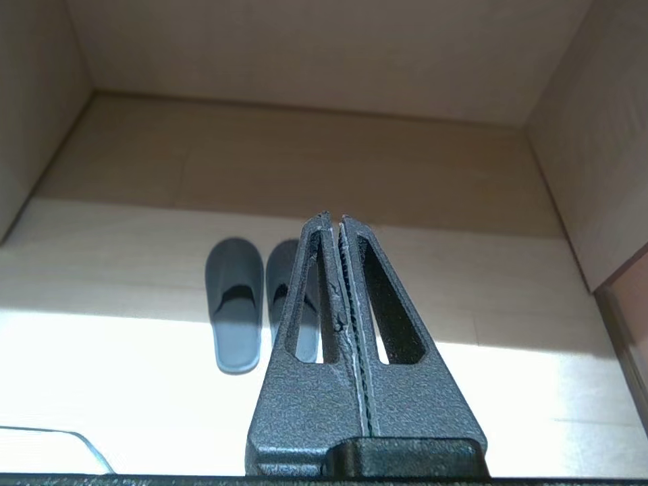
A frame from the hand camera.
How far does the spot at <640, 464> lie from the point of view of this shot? About 694 millimeters
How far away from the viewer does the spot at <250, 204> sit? About 942 millimeters
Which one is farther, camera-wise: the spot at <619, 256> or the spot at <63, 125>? The spot at <63, 125>
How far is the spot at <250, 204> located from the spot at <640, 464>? About 821 millimeters
